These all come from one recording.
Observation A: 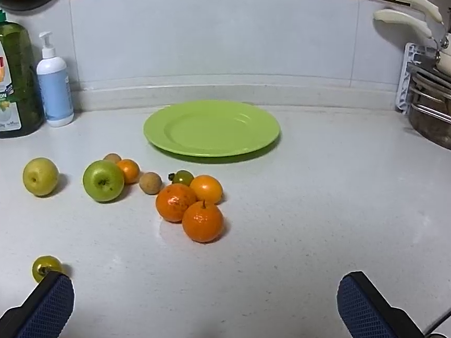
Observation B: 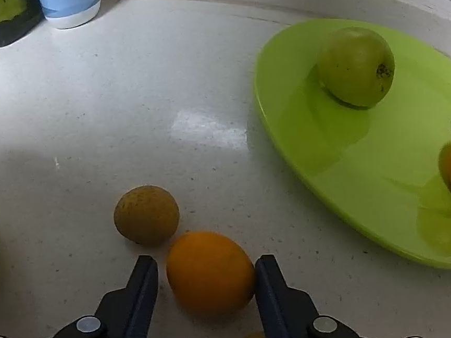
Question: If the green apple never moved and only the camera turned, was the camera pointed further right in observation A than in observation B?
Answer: Yes

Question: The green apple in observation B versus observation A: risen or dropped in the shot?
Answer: Risen

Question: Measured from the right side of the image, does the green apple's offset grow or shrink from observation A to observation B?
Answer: Shrink

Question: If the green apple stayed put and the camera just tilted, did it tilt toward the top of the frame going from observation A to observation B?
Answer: No

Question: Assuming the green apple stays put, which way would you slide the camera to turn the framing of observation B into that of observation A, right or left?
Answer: Right

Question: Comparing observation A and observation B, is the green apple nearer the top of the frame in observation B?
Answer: Yes

